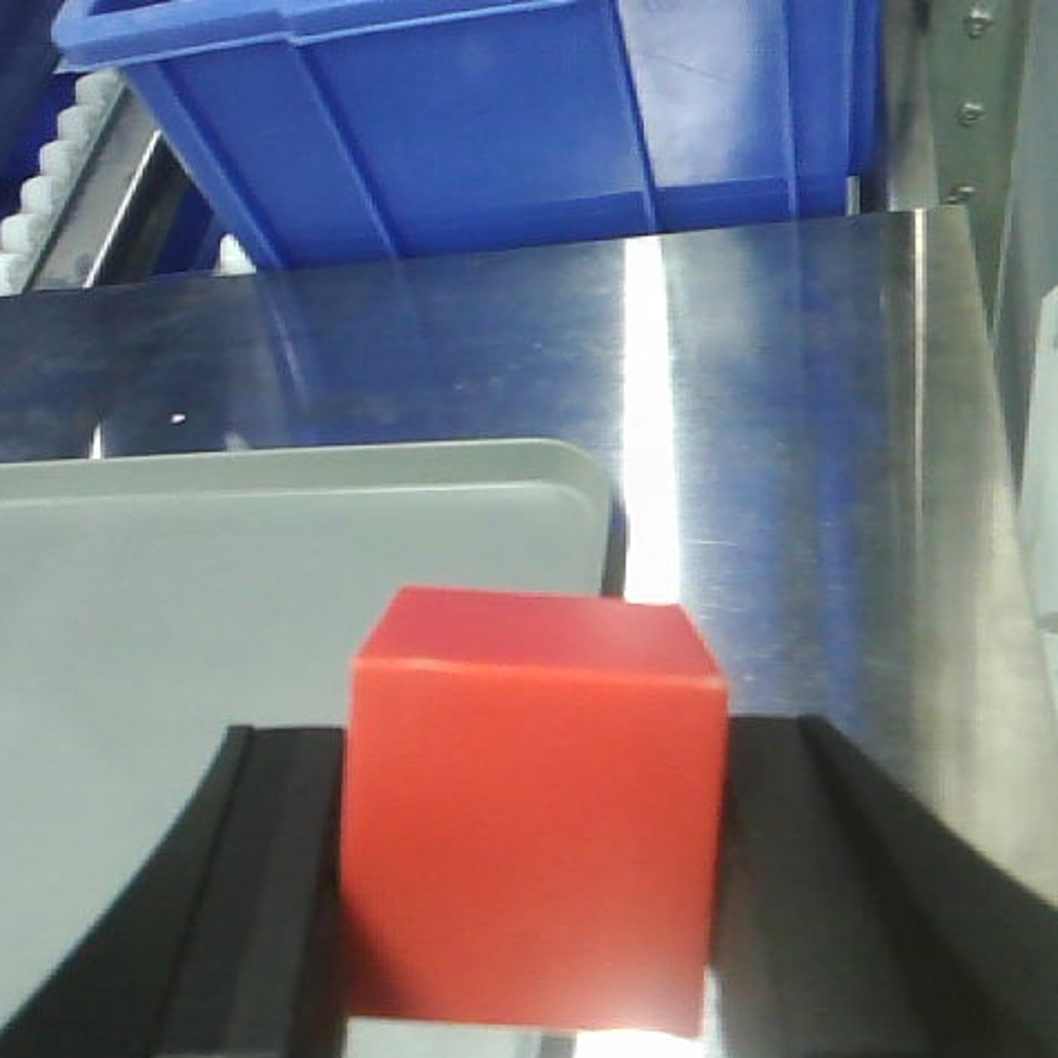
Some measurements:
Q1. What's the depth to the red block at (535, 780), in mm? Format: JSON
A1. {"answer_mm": 98}

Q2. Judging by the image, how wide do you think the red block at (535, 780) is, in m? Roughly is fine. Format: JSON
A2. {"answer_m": 0.03}

